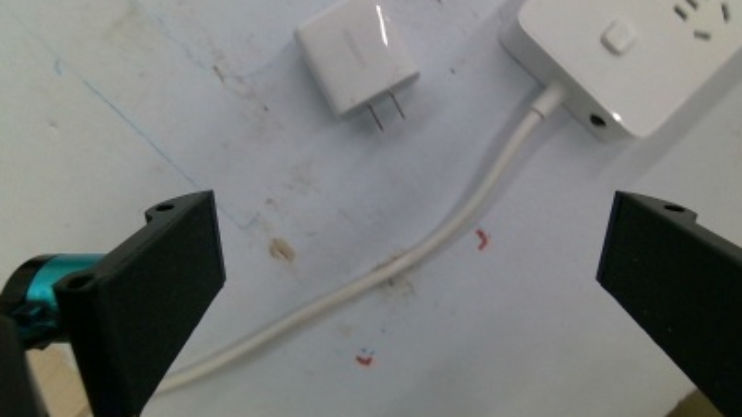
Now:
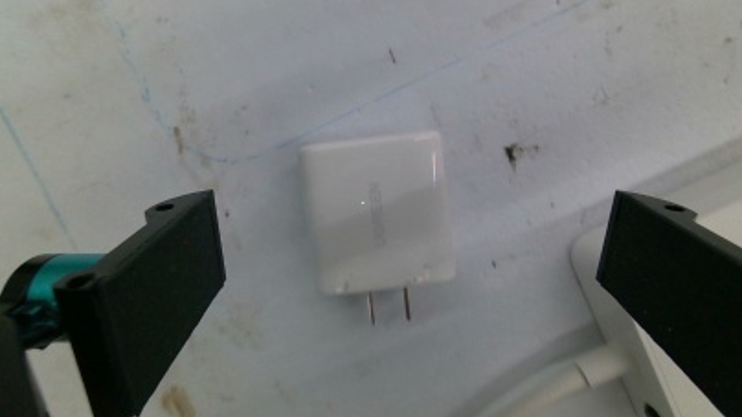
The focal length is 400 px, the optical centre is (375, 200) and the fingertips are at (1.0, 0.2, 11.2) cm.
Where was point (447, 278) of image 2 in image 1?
[413, 71]
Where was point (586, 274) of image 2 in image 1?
[514, 47]
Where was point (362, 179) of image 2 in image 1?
[336, 30]
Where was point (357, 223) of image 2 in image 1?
[344, 58]
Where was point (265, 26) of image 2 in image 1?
out of view
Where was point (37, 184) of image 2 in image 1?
[143, 138]
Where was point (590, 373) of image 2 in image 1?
[541, 108]
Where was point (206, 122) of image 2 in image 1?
[231, 54]
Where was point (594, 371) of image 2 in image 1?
[543, 106]
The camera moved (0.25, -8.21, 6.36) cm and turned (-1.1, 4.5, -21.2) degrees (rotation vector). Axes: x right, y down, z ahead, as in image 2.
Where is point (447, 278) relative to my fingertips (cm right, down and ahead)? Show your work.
Same point in image 1: (413, 71)
Lens distortion: small
Corrected for the turn = (413, 71) rotated by (1.1, -4.5, 21.2) degrees = (428, 81)
Parallax in y = 81 - 278 = -197 px
Pixels from centre = 81 - 200 = -119 px
Depth = (focal length * move down - pixels from centre * move ahead) / parallax = (400 * (-8.21) - (-119) * 6.36) / (-197) = (-3284 - (-756.84)) / (-197) = -2527.16 / (-197) = 12.8 cm
Right of the camera = (x - centre x) * depth / focal length = (447 - 375) * 12.8 / 400 = 2.3 cm
Down from the camera = (y - centre y) * depth / focal length = (278 - 200) * 12.8 / 400 = 2.5 cm
From the fingertips = (right, down, depth) - fingertips = (2.3, 2.5, 12.8) - (1.0, 0.2, 11.2) = (1.3, 2.3, 1.6) cm
Is that point where the fingertips would close? no
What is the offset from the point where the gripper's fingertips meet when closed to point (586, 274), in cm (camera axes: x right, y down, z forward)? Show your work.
Same point in image 1: (514, 47)
Lens distortion: small
Corrected for the turn = (514, 47) rotated by (1.1, -4.5, 21.2) degrees = (527, 97)
Parallax in y = 97 - 274 = -177 px
Pixels from centre = 97 - 200 = -103 px
Depth = (focal length * move down - pixels from centre * move ahead) / parallax = (400 * (-8.21) - (-103) * 6.36) / (-177) = (-3284 - (-655.08)) / (-177) = -2628.92 / (-177) = 14.9 cm
Right of the camera = (x - centre x) * depth / focal length = (586 - 375) * 14.9 / 400 = 7.9 cm
Down from the camera = (y - centre y) * depth / focal length = (274 - 200) * 14.9 / 400 = 2.8 cm
From the fingertips = (right, down, depth) - fingertips = (7.9, 2.8, 14.9) - (1.0, 0.2, 11.2) = (6.9, 2.6, 3.7) cm
Is that point where the fingertips would close? no
